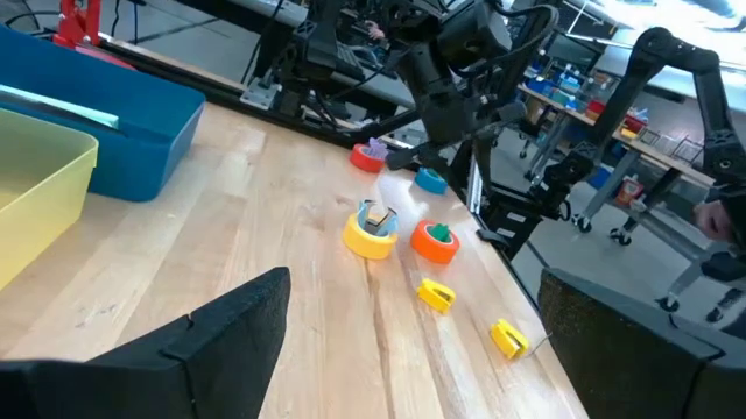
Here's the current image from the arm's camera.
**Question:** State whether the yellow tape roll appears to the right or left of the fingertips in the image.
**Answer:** left

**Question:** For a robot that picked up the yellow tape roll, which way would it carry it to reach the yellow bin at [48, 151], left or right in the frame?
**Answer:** left

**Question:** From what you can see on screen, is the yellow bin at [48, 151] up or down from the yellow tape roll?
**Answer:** up

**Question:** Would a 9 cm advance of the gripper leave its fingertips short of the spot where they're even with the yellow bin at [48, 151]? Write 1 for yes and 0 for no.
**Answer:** 1

